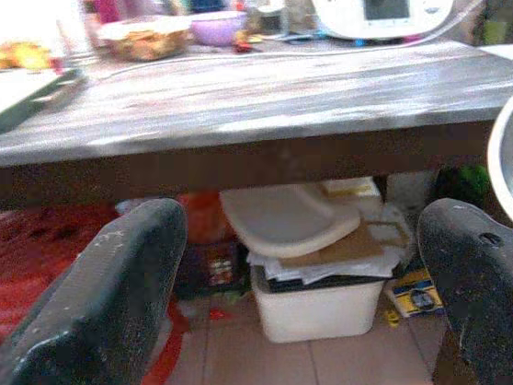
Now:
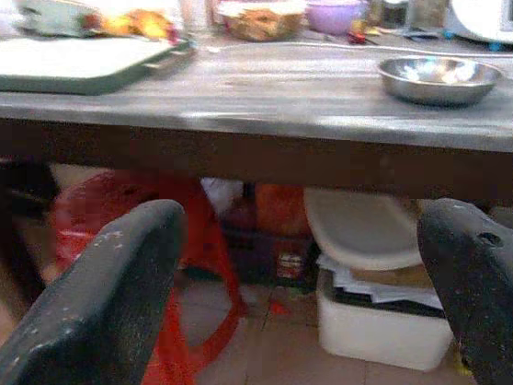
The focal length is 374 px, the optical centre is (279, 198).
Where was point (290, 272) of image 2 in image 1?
[223, 277]
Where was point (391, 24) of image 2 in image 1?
[270, 31]
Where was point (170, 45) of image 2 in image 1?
[55, 75]
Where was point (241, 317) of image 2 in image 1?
[184, 333]
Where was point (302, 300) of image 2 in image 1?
[239, 302]
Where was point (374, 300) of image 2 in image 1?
[305, 282]
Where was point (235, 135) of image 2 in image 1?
[146, 154]
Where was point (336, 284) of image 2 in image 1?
[268, 276]
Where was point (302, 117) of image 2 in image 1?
[205, 128]
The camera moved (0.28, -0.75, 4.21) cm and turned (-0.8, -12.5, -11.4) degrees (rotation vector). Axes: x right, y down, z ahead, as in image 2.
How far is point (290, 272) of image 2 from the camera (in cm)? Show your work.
Match in image 1: (223, 277)
Lens distortion: small
Corrected for the turn = (223, 277) rotated by (0.8, 12.5, 11.4) degrees = (291, 266)
Parallax in y = 266 - 272 = -6 px, too small to triangulate
Depth by eye ≈ 111.1 cm
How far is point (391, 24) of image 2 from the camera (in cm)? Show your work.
Match in image 1: (270, 31)
Lens distortion: small
Corrected for the turn = (270, 31) rotated by (0.8, 12.5, 11.4) degrees = (388, 30)
Parallax in y = 30 - 24 = 6 px, too small to triangulate
Depth by eye ≈ 80.2 cm
